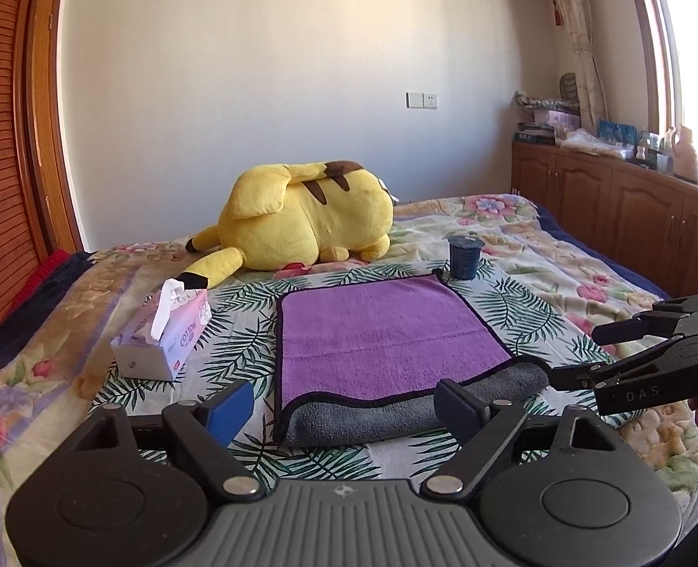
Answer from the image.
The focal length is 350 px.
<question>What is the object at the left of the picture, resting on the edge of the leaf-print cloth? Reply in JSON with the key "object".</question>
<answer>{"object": "tissue box"}</answer>
<question>how far away is the yellow plush toy at pixel x=305, y=220 from the dark blue cup at pixel x=465, y=257</question>
<answer>0.331 meters</answer>
<question>Is the tissue box at pixel x=164, y=340 more in the foreground than the dark blue cup at pixel x=465, y=257?</question>
<answer>yes</answer>
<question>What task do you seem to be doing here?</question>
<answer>Probably folding the towel</answer>
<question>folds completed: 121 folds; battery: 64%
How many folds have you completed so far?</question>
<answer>121 folds</answer>
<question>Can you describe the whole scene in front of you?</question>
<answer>I'm looking at a bed with a floral cover in a bright room, with a leaf-print cloth spread on it and a purple and grey towel on top. A tissue box, a dark blue cup and a big yellow plush toy are around the towel. Wooden cabinets with assorted items on top stand by the window on the right.</answer>
